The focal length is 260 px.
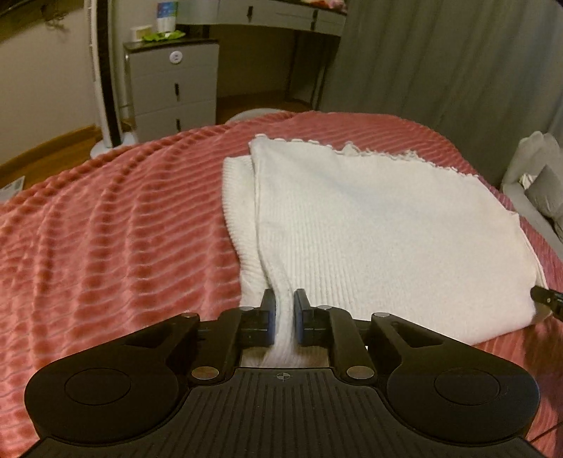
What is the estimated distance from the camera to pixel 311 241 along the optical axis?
18.5 cm

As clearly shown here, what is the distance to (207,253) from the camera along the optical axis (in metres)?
0.20

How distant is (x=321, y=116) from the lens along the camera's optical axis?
432 mm

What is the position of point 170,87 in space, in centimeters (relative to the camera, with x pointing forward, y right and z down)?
(93.6, -48.4, -62.3)

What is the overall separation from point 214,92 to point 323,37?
83.9cm

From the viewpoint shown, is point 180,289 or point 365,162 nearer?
point 180,289

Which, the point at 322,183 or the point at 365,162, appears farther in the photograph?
the point at 365,162

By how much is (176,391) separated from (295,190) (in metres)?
0.20

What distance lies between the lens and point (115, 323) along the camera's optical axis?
14.4 centimetres

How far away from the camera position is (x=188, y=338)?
0.08 meters

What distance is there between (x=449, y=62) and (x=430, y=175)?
1.01 meters

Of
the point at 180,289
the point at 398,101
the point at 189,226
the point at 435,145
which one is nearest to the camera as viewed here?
the point at 180,289

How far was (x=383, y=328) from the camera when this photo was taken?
0.268ft

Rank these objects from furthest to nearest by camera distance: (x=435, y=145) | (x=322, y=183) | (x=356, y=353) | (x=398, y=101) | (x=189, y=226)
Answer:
(x=398, y=101) > (x=435, y=145) > (x=322, y=183) > (x=189, y=226) > (x=356, y=353)

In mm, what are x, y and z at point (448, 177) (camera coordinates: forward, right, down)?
(327, 243, -81)

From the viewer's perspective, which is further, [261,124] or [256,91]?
[256,91]

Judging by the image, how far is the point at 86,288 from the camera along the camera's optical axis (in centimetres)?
15.3

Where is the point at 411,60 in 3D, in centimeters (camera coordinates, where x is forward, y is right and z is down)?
(96.4, 62.5, -83.6)

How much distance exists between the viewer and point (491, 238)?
0.26 m

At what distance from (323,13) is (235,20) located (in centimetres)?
51.6

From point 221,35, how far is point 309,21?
50.4 centimetres

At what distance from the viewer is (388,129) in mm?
452

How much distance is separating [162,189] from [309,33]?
171.8 centimetres
